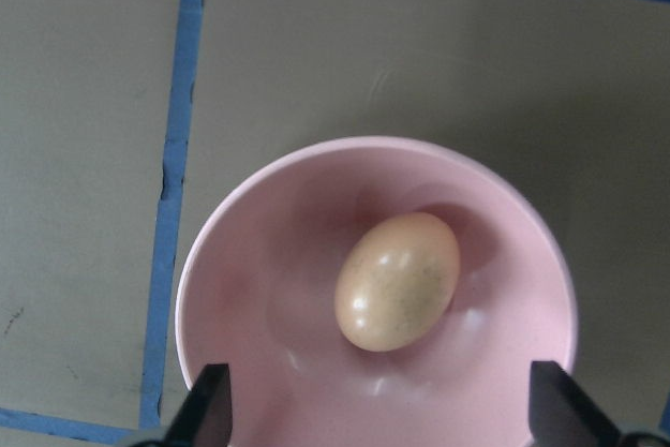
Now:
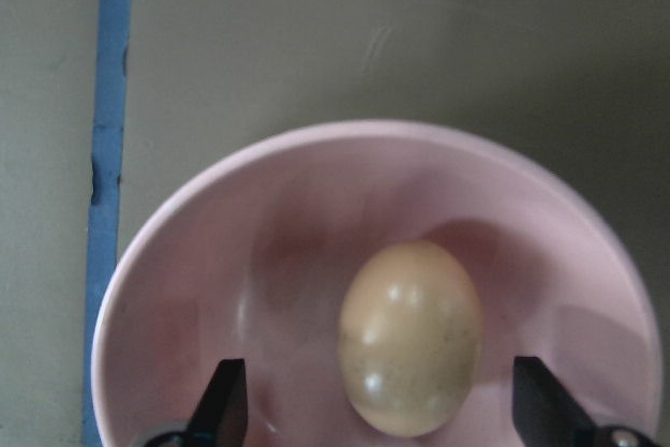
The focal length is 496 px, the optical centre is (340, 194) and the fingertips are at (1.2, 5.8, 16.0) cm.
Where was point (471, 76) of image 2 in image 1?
[450, 105]
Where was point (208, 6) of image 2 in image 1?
[255, 54]
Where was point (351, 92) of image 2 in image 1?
[360, 116]
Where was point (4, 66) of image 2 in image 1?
[100, 95]
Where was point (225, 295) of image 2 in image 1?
[263, 261]
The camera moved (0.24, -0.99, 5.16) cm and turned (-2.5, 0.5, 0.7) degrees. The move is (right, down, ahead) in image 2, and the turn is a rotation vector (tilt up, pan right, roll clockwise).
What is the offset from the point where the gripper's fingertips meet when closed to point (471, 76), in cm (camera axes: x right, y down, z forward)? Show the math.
Match in image 1: (450, 105)
Lens distortion: small
With the camera's turn undone = (450, 105) rotated by (2.5, -0.5, -0.7) degrees = (445, 81)
Shift in x = 445 - 471 = -26 px
Pixels from centre = 445 - 340 = 105 px
Depth = (focal length · move right - pixels from centre · move ahead) / shift = (496 · 0.24 - 105 · 5.16) / (-26) = (119.04 - 541.8) / (-26) = -422.76 / (-26) = 16.3 cm
Right of the camera = (x - centre x) · depth / focal length = (471 - 340) · 16.3 / 496 = 4.3 cm
Down from the camera = (y - centre y) · depth / focal length = (76 - 194) · 16.3 / 496 = -3.9 cm
From the fingertips = (right, down, depth) - fingertips = (4.3, -3.9, 16.3) - (1.2, 5.8, 16.0) = (3.1, -9.7, 0.3) cm
If I closed now, would that point be between the fingertips? no
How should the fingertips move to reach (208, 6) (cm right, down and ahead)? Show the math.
Match in image 1: (255, 54)
Lens distortion: small
With the camera's turn undone = (255, 54) rotated by (2.5, -0.5, -0.7) degrees = (248, 31)
Shift in x = 248 - 208 = 40 px
Pixels from centre = 248 - 340 = -92 px
Depth = (focal length · move right - pixels from centre · move ahead) / shift = (496 · 0.24 - (-92) · 5.16) / 40 = (119.04 - (-474.72)) / 40 = 593.76 / 40 = 14.8 cm
Right of the camera = (x - centre x) · depth / focal length = (208 - 340) · 14.8 / 496 = -3.9 cm
Down from the camera = (y - centre y) · depth / focal length = (6 - 194) · 14.8 / 496 = -5.6 cm
From the fingertips = (right, down, depth) - fingertips = (-3.9, -5.6, 14.8) - (1.2, 5.8, 16.0) = (-5.1, -11.4, -1.2) cm
If I closed now, would that point be between the fingertips? no
